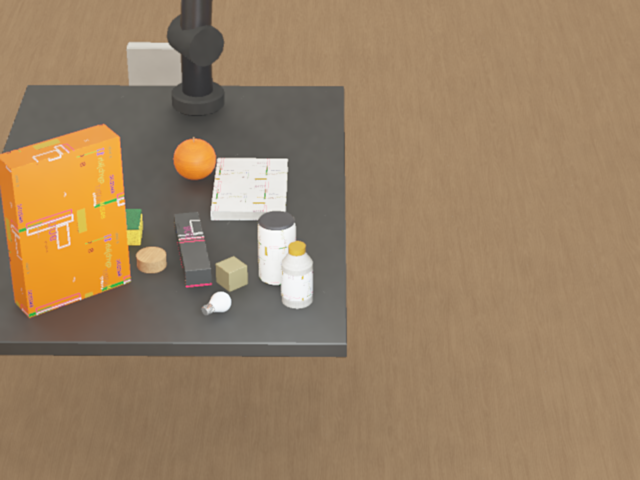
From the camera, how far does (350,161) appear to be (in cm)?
440.7

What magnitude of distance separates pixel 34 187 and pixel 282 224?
1.432ft

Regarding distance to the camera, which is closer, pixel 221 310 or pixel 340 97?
pixel 221 310

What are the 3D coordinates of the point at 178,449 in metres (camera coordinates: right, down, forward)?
(-0.305, 0.451, 3.336)

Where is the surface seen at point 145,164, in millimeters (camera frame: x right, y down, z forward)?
(-354, -153, 3141)

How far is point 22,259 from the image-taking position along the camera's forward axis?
2619 millimetres

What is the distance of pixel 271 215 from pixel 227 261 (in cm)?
11.6

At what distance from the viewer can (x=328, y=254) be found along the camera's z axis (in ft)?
9.371

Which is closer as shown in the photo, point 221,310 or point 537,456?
point 221,310

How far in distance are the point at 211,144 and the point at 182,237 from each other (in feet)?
1.386

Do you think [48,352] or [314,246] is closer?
[48,352]

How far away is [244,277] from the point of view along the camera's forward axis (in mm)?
2760

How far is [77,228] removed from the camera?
2656mm

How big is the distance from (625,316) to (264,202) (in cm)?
118.2

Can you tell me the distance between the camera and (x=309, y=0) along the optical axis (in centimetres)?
537.0

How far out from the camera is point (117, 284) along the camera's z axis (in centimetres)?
276.3

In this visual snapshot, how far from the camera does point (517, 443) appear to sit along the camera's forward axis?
11.002 ft
